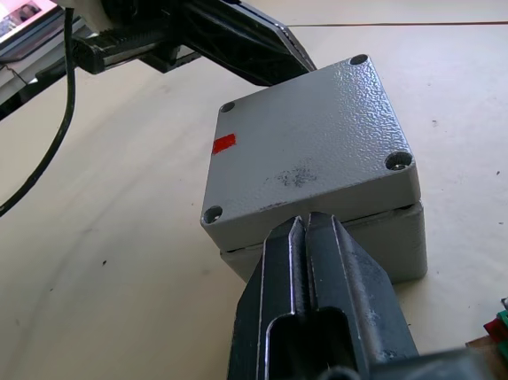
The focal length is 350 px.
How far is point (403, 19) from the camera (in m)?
0.284
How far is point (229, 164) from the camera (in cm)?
12.6
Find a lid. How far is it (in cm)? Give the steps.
Location: (309, 147)
Opposite edges: (209, 175), (399, 126)
Size in the image = sqrt((399 - 209)^2 + (175 - 126)^2) = 196 px
Actual size: about 6.7 cm
Distance = focal length * actual size / size in the image = 350 * 6.7 / 196 = 12.0 cm
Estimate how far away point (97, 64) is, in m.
0.140
